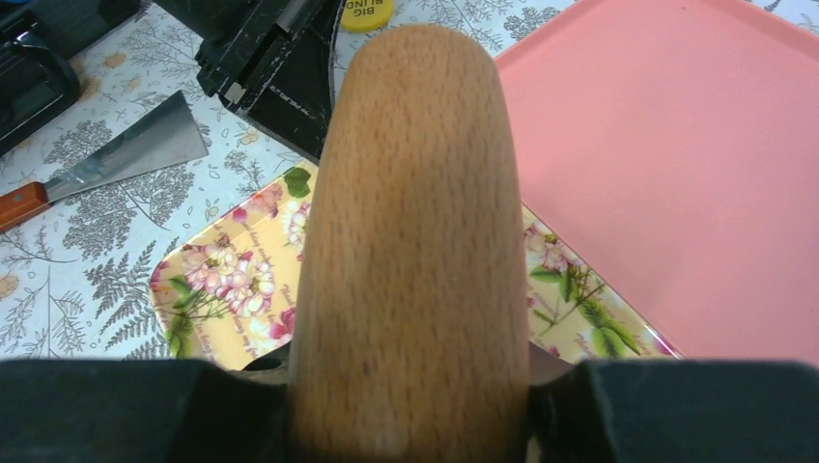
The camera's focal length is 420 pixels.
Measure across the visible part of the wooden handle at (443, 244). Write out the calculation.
Real span ≈ 3.2 cm
Edge pixels: (306, 243), (521, 245)
Span in the image = √((521 - 306)² + (245 - 243)²) = 215 px
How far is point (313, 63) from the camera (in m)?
0.239
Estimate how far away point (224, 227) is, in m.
0.276
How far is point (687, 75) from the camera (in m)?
0.282
